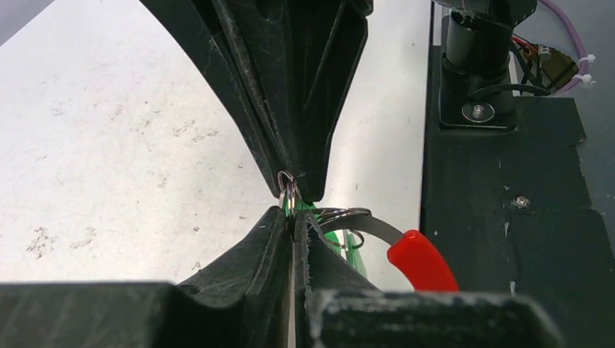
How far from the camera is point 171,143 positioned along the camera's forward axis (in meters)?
0.441

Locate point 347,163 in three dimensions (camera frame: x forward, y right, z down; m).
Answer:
(0.384, 0.038, -0.010)

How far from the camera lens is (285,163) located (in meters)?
0.150

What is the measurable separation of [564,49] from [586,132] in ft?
0.441

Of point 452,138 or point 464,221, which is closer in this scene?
point 464,221

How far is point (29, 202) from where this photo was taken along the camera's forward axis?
417mm

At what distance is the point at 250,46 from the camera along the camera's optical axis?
126 mm

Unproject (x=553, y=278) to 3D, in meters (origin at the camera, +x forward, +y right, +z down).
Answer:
(0.285, 0.177, 0.075)

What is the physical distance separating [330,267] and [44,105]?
581 mm

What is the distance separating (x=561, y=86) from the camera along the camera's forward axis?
408mm

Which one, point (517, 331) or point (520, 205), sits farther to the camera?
point (520, 205)

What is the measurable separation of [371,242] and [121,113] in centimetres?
35.4

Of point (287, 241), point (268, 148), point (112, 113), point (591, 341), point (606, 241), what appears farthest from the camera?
point (112, 113)

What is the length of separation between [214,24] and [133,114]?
1.333ft

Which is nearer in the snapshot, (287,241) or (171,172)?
(287,241)

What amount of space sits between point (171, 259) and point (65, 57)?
444 millimetres

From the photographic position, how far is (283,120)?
0.137 m

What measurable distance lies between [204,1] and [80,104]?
0.479 meters

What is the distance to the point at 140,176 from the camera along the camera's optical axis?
0.416m

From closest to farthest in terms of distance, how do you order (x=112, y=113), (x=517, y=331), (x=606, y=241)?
(x=517, y=331)
(x=606, y=241)
(x=112, y=113)

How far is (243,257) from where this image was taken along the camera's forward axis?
0.094m

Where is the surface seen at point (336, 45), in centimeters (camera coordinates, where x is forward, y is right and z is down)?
(15.4, 1.1, -5.0)

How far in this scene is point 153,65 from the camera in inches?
21.77
